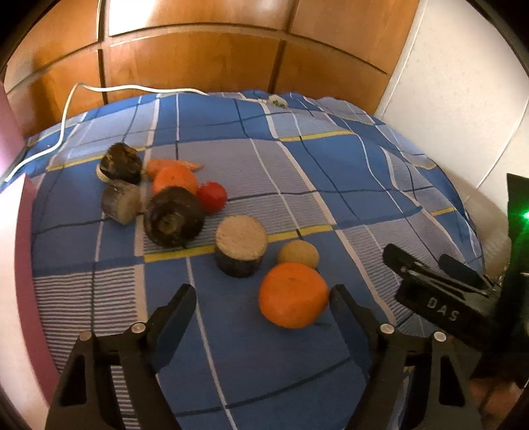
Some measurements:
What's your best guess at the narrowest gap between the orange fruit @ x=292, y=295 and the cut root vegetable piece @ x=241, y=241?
1 centimetre
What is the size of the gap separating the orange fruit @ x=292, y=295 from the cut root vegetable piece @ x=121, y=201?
11 centimetres
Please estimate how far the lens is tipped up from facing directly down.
43°
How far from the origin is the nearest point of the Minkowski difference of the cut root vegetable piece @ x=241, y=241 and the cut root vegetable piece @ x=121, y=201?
7 centimetres
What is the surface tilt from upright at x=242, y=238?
85°
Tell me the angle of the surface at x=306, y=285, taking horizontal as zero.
7°
